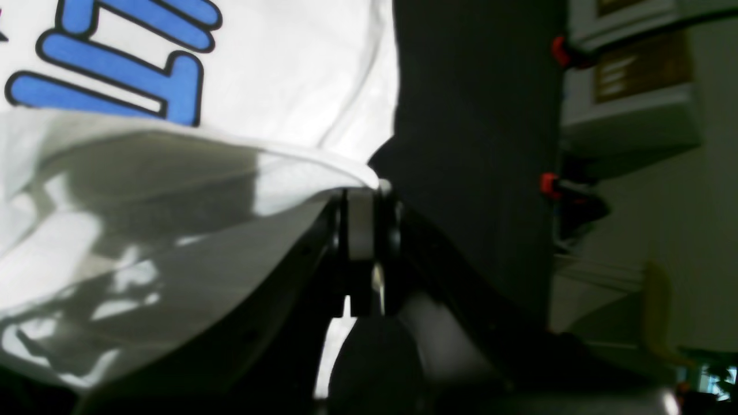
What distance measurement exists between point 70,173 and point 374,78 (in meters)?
0.200

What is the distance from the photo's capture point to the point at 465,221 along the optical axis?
0.339m

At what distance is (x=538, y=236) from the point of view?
456 millimetres

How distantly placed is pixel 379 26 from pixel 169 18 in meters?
0.162

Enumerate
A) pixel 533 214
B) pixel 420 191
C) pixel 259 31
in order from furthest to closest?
pixel 533 214 → pixel 420 191 → pixel 259 31

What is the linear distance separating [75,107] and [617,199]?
6.361 feet

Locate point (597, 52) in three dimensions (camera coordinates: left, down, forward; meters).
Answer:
(-0.413, -0.283, 0.569)

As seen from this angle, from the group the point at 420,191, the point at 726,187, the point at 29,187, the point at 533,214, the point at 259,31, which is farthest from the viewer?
the point at 726,187

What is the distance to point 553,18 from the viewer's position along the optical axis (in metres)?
0.557

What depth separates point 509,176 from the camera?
16.23 inches

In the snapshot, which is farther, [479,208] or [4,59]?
[479,208]

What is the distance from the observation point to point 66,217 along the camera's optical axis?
0.428 feet

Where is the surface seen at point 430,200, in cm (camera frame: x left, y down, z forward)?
(-5.8, -0.7, 30.4)

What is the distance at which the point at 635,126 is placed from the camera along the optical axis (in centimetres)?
140.6

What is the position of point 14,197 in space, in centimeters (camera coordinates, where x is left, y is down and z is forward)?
(13.8, -0.4, 12.0)

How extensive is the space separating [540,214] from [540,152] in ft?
0.316

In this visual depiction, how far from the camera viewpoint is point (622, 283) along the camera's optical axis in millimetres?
1402

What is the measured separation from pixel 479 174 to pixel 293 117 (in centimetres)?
23.4

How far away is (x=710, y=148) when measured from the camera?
1313mm

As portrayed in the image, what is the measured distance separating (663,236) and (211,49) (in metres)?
1.800

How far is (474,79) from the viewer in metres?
0.371

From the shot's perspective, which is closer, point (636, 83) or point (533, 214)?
point (533, 214)

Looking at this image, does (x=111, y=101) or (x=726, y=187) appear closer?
(x=111, y=101)
